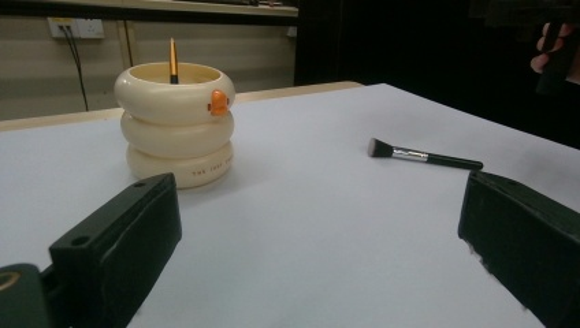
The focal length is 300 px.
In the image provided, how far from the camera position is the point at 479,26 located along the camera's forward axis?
97.4 cm

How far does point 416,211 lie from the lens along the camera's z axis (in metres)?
0.296

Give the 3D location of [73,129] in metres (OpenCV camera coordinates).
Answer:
(-0.266, -0.043, 0.360)

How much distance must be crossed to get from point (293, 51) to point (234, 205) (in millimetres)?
1836

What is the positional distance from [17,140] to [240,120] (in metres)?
0.257

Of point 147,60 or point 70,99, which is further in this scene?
point 147,60

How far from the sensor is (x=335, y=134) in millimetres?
435

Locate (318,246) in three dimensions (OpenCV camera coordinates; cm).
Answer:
(2.2, 6.7, 24.0)

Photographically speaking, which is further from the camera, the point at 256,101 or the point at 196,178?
the point at 256,101

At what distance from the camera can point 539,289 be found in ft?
0.203

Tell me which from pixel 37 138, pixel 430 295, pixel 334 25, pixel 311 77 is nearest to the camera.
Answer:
pixel 430 295

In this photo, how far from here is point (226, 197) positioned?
0.280 meters

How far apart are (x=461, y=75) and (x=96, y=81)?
148.0 centimetres

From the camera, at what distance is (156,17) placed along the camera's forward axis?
39.02 inches

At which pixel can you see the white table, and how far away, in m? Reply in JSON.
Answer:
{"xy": [308, 226], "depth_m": 0.259}

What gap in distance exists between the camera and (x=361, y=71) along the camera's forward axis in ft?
4.774

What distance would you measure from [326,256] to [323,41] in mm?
1420

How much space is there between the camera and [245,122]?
437 millimetres
